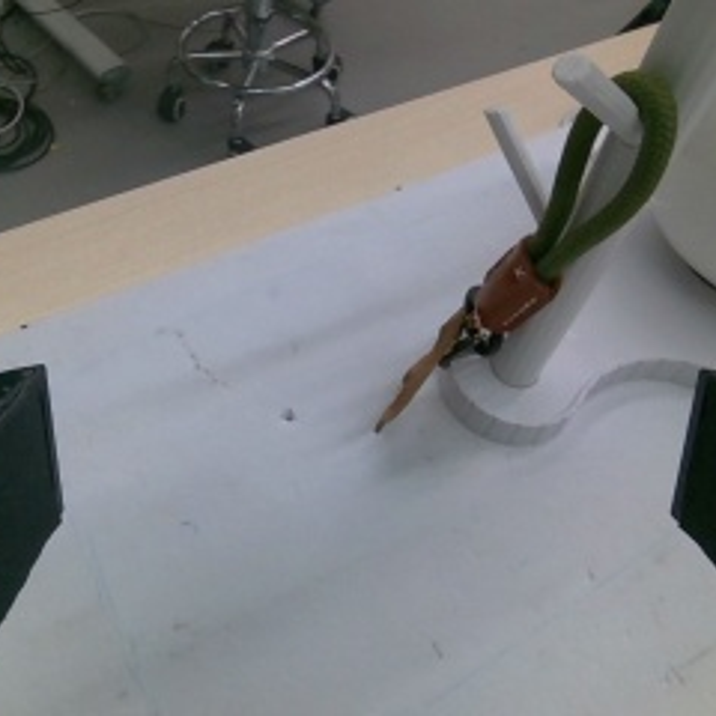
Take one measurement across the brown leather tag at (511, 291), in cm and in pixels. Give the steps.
Real size ≈ 2.1 cm
Endpoints: (490, 269), (532, 312)
Apparent size = √((532 - 490)² + (312 - 269)²) = 60 px
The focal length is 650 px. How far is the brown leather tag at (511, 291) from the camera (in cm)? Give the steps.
Distance = focal length × real size / apparent size = 650 × 2.1 / 60 = 22.8 cm
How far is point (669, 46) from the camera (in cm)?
15.1
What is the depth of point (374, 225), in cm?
32.9
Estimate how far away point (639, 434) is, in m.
0.271
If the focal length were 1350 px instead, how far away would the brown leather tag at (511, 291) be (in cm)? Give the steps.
Distance = focal length × real size / apparent size = 1350 × 2.1 / 60 = 47.2 cm
